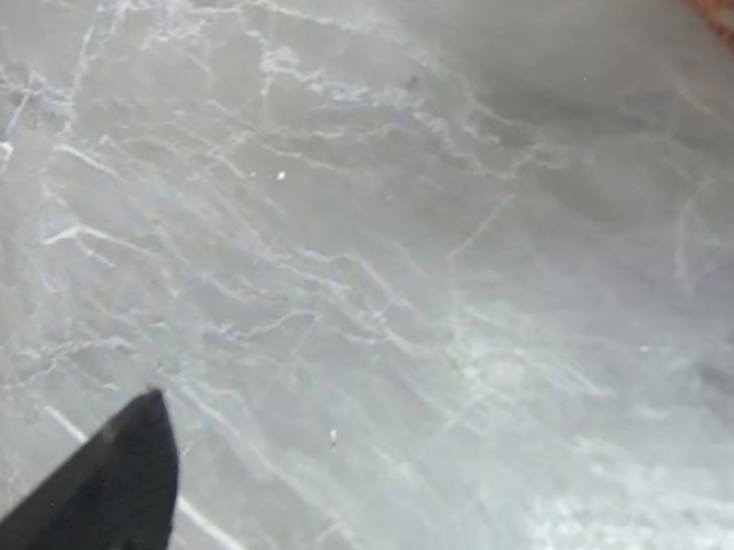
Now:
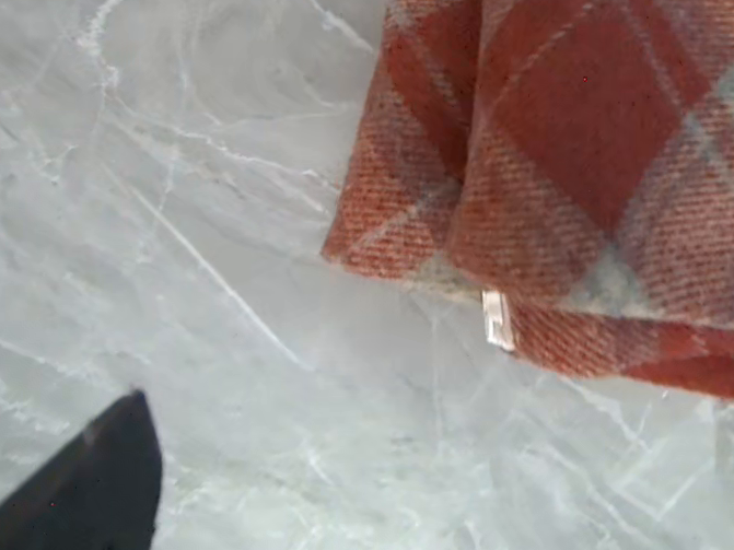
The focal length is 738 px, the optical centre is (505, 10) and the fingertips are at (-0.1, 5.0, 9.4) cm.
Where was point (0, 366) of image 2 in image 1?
[287, 37]
